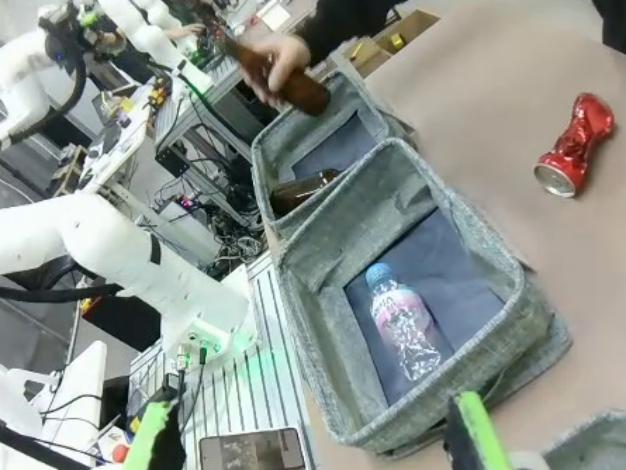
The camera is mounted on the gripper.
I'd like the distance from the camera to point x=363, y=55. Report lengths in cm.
228.8

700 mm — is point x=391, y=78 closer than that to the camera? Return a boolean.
False

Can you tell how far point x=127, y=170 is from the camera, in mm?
2350

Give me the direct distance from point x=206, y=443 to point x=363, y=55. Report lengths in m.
2.013

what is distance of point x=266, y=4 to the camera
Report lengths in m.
2.423

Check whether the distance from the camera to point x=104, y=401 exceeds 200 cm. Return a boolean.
False

